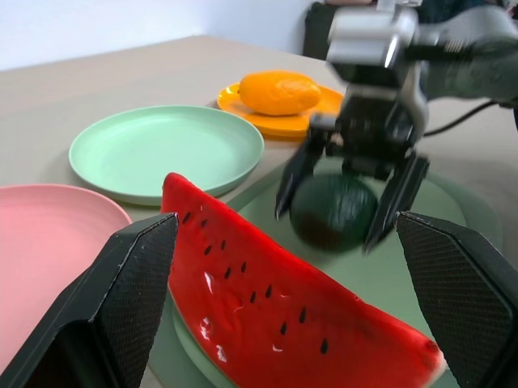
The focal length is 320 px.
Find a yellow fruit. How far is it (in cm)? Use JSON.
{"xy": [280, 91], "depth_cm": 41.5}
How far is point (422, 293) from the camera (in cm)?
8.7
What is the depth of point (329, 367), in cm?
12.3
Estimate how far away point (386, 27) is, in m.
0.164
